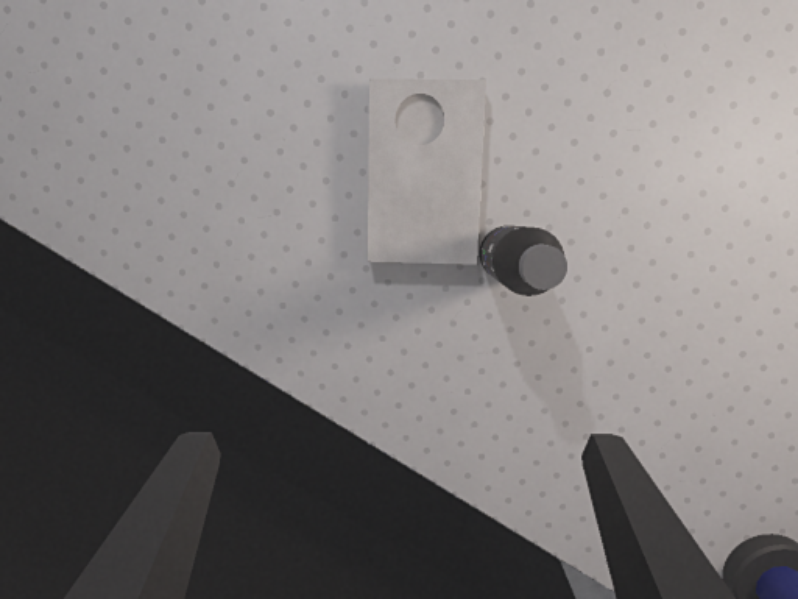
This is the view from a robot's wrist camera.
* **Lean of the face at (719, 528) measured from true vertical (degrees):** 90 deg
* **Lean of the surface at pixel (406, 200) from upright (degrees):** 90 deg
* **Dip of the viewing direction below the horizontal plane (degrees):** 80 deg
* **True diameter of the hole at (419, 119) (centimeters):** 4.4 centimeters
